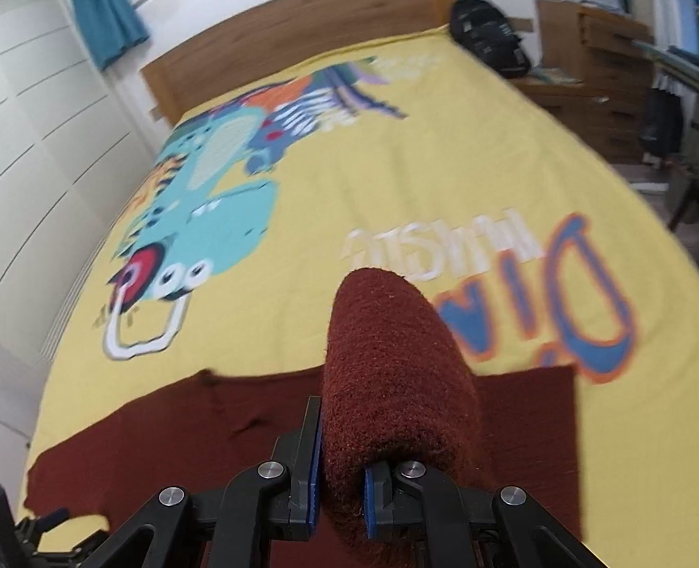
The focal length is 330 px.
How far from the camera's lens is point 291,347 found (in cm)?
37.7

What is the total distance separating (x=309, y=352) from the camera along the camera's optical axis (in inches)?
14.39

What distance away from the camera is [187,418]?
336 mm

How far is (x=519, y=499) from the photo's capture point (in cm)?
5.6

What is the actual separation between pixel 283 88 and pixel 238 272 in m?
0.995

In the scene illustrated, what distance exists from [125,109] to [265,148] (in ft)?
4.504

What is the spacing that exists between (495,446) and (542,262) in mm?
242

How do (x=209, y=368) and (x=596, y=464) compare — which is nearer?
(x=596, y=464)

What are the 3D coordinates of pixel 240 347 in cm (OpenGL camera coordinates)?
(-14.1, -8.0, -40.0)

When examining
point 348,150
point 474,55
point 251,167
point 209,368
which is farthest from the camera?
point 474,55

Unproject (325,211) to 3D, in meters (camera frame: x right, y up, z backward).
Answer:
(-0.041, 0.126, -0.549)

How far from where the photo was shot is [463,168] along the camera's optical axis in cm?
54.2

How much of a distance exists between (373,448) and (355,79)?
3.993 ft

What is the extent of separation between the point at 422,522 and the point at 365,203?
514 mm

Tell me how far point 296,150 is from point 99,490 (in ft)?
2.721

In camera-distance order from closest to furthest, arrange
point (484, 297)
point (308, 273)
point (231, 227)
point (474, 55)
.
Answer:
point (484, 297) < point (308, 273) < point (231, 227) < point (474, 55)

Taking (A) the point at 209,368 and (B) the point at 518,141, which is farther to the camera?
(B) the point at 518,141

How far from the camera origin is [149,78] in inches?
48.68

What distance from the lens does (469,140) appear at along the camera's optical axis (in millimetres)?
614

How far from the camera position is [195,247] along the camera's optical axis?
2.002 feet

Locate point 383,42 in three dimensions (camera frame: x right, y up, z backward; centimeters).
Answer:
(14.8, 104.9, -111.1)

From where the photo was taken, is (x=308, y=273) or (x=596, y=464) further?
(x=308, y=273)

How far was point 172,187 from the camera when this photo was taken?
90.9cm
